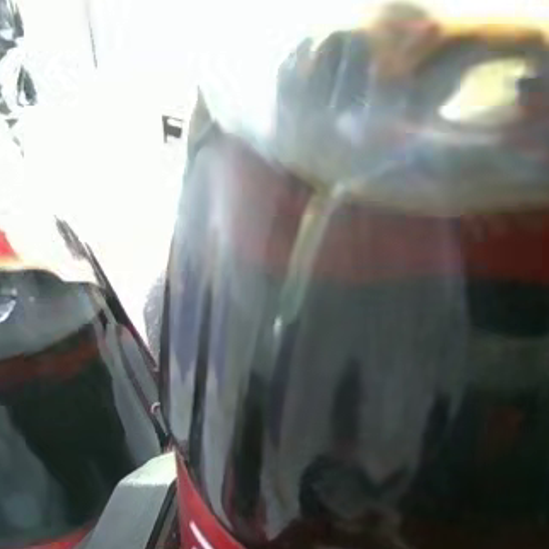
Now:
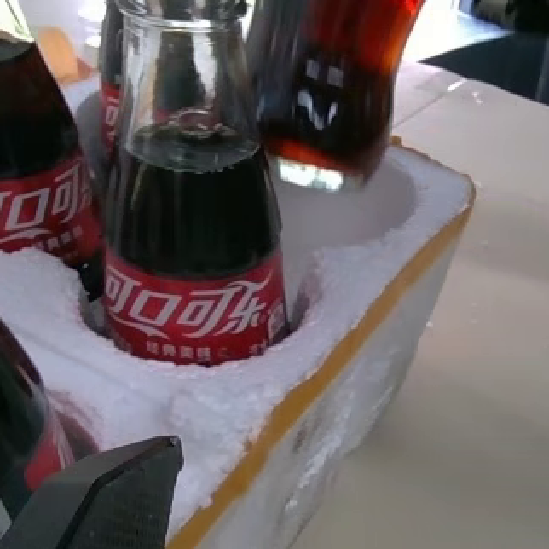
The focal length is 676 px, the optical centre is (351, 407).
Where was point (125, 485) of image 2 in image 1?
on the gripper
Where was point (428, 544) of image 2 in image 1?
out of view
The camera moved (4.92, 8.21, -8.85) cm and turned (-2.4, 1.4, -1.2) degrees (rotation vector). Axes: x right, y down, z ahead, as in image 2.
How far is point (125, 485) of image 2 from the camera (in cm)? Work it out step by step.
In image 1: it moves with the camera, so can't triangulate
Depth by eye: about 8.1 cm
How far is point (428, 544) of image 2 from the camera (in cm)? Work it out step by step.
In image 1: out of view, so can't triangulate
Depth by eye: about 26.3 cm
